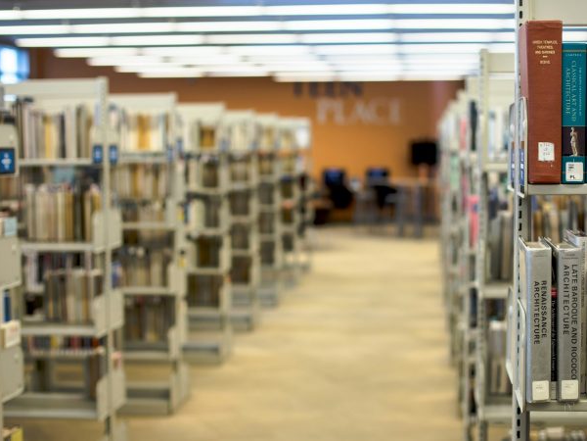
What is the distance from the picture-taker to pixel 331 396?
233 inches

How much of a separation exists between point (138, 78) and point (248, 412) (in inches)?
461

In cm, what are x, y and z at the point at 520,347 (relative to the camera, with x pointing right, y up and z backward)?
(57, -32, -217)

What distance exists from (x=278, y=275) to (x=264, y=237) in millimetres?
520

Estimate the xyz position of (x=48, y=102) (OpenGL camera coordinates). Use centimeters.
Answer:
(-167, 81, -600)

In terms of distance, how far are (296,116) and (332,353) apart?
11.1 metres

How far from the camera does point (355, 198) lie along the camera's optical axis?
57.8ft

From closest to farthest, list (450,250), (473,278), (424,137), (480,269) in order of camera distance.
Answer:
(480,269) → (473,278) → (450,250) → (424,137)

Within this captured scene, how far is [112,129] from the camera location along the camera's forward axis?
4.66m

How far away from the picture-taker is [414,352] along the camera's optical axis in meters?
7.19

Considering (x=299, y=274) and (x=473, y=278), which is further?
(x=299, y=274)

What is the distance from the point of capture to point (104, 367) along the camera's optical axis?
4708 millimetres

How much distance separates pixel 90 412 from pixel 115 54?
807cm

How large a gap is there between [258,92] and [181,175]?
11.9m

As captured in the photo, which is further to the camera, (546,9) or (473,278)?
(473,278)

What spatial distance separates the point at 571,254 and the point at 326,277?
9132mm

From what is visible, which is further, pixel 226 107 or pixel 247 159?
pixel 226 107

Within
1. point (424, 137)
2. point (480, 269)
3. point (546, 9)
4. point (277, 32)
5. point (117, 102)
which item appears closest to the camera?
point (546, 9)

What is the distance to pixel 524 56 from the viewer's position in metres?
2.12

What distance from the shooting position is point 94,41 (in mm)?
10460

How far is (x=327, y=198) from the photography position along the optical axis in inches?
676

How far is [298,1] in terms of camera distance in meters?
7.43

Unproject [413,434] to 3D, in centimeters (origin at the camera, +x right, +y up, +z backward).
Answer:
(70, -125, -507)
